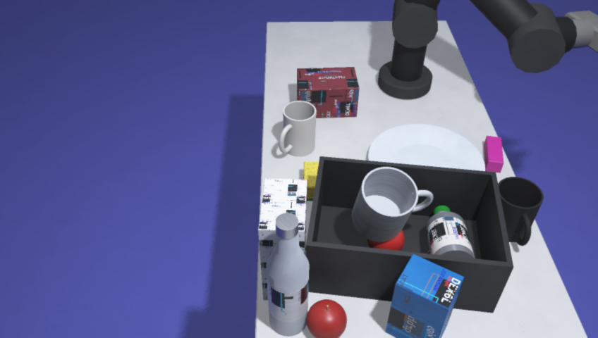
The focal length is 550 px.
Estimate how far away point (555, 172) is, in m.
2.14
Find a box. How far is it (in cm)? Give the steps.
Position in the image: (422, 300)
Edges: (393, 292), (451, 312)
Size in pixels = √((451 - 393)² + (312 - 292)²) = 61 px
Physical size ≈ 8.2 cm
Distance = focal length · physical size / size in pixels = 550 · 8.2 / 61 = 73.9 cm
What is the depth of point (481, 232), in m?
0.96
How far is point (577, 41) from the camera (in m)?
1.08
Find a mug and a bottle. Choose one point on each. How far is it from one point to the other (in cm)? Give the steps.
Mug: at (387, 199), depth ≈ 93.8 cm
Bottle: at (288, 279), depth ≈ 74.3 cm
Gap in the image plane ≈ 19.2 cm
Depth gap = 93.8 - 74.3 = 19.5 cm
Distance = √(gap in the image plane² + depth gap²) = √(19.2² + 19.5²) = 27.4 cm
